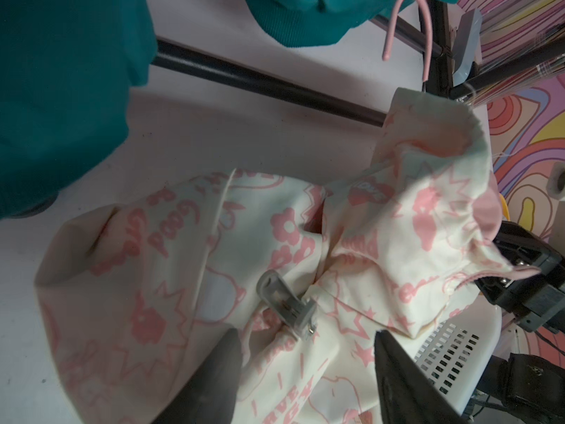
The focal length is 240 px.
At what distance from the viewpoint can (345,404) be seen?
134 mm

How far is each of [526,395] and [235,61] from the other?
1.878ft

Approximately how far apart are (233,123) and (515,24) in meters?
0.839

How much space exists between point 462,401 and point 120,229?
35.2 cm

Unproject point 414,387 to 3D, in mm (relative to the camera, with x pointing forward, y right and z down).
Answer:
(61, 36, 44)

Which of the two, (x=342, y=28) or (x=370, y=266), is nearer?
(x=370, y=266)

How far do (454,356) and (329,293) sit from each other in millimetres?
279

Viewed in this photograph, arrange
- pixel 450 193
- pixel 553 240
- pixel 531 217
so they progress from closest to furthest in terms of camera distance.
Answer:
1. pixel 450 193
2. pixel 553 240
3. pixel 531 217

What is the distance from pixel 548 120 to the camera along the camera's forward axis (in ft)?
1.693

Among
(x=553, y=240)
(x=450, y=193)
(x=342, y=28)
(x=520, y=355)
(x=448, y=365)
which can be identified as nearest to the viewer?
(x=450, y=193)

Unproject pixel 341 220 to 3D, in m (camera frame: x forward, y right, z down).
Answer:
(0.129, 0.033, 0.004)

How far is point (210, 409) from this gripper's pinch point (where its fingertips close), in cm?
3.8

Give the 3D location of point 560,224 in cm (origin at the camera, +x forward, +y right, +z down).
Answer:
(20.7, 27.4, 1.2)

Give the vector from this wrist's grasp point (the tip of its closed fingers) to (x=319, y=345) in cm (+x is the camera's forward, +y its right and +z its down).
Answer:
(2.6, 1.0, 1.5)

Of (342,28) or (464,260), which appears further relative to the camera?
(342,28)

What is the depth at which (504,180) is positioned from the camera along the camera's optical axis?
1.954 ft

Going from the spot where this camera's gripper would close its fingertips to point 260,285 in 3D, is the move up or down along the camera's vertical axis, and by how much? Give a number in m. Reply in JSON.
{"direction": "up", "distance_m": 0.020}

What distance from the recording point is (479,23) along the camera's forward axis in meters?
0.446

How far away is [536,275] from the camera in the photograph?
19.3cm

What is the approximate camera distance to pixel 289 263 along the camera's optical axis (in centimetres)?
11.0

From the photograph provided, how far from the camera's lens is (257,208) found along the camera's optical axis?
0.362 feet

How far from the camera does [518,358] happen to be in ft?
1.135

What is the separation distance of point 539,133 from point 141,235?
0.846 meters

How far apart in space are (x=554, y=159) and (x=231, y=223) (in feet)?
2.626

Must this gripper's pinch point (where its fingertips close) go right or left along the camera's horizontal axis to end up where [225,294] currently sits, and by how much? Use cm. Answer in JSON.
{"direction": "left", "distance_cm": 3.2}

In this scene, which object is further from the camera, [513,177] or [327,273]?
[513,177]

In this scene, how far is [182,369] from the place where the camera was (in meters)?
0.089
